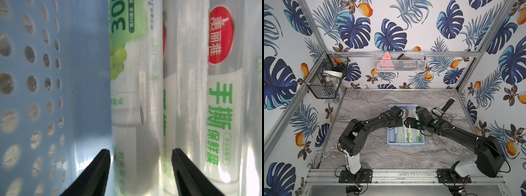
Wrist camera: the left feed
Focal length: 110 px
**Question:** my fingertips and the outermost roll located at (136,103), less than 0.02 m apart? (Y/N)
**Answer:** N

